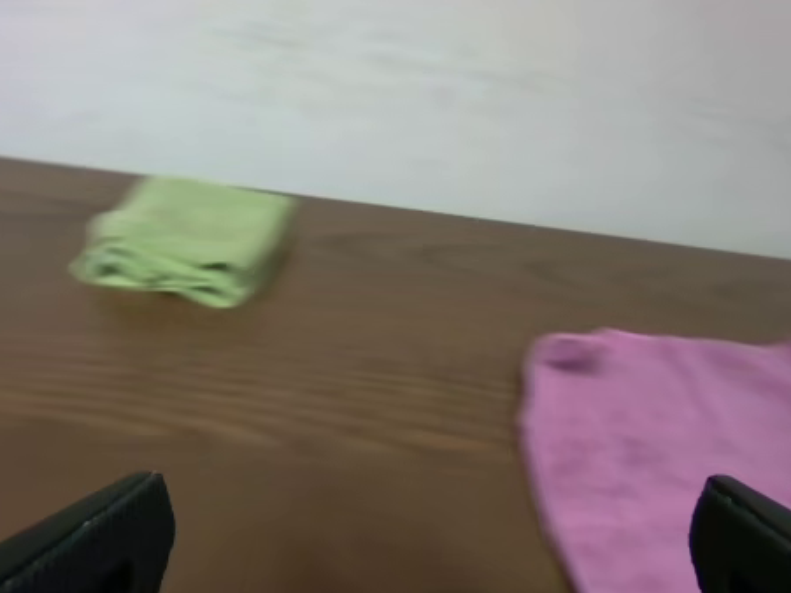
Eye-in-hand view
remaining TCP advance to the green cloth @ (186, 241)? (Unit: mm) Leave out the unit.
335
gripper to the green cloth @ (186, 241): go left or go right?
left
